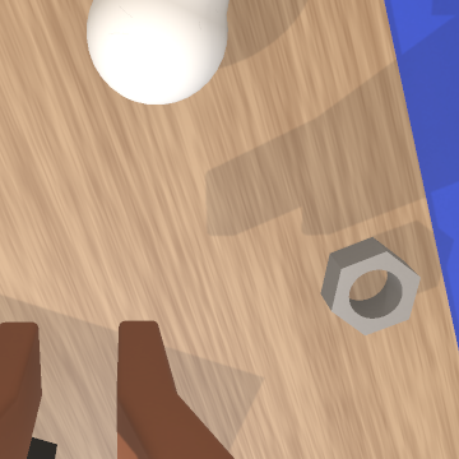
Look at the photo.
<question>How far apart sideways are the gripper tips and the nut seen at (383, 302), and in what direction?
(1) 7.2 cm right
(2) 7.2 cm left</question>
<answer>(1)</answer>
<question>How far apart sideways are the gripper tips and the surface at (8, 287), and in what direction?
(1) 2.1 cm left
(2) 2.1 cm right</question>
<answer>(1)</answer>
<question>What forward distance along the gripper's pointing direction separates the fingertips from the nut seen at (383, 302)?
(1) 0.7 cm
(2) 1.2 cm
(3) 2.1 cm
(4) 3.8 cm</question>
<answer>(4)</answer>
